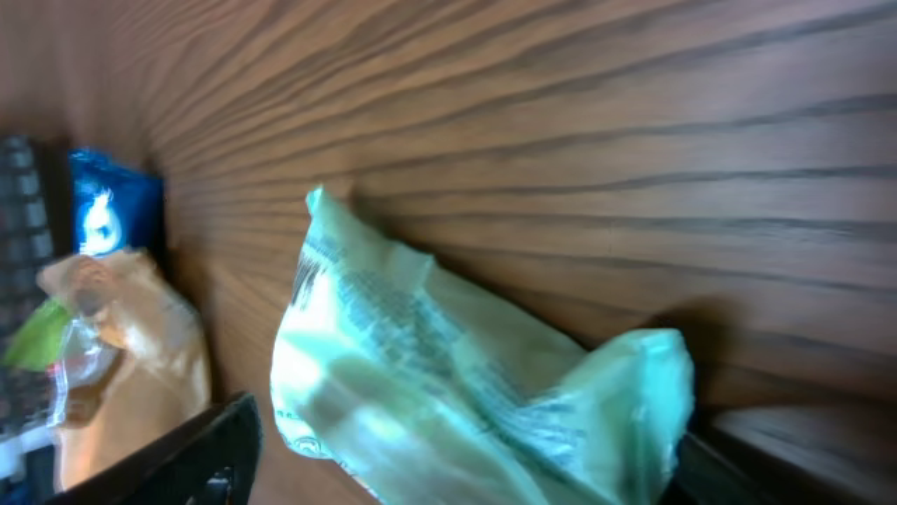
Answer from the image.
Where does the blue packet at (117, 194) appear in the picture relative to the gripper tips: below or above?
Above.

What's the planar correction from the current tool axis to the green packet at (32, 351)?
Left by 34.6 centimeters / down by 16.3 centimeters.

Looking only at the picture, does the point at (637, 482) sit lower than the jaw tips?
Yes.

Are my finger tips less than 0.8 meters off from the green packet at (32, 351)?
Yes.

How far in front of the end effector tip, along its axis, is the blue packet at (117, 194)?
21.4 centimeters.

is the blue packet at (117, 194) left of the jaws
Yes.

